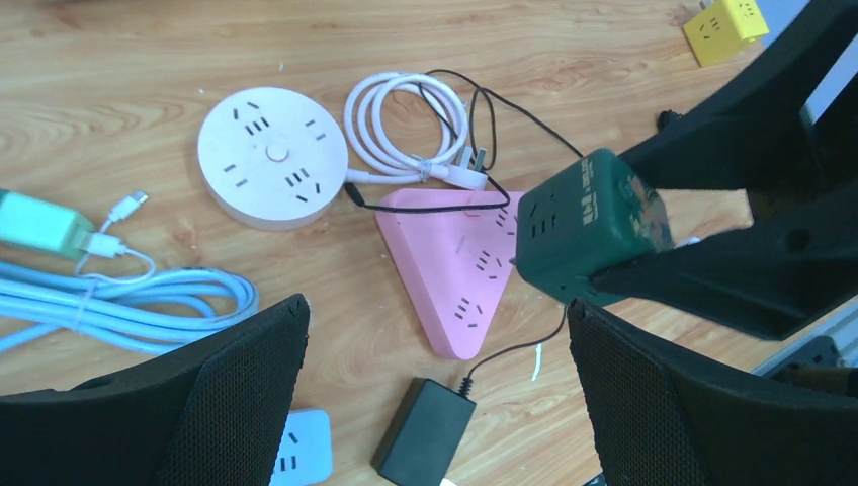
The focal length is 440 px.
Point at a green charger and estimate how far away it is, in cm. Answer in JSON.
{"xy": [594, 213], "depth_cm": 19.0}
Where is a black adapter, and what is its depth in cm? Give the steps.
Position in the image: (421, 439)
Edges: (391, 421), (454, 452)
Size in pixels = √((454 − 391)² + (452 − 421)²) = 70 px
True size ≈ 4.8 cm
Distance from the camera = focal length × true size ÷ size in pixels = 440 × 4.8 ÷ 70 = 30.2 cm
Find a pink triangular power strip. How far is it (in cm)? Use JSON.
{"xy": [451, 247], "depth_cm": 32.7}
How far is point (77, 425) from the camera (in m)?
0.055
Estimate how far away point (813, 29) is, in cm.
16.0
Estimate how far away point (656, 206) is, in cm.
21.5
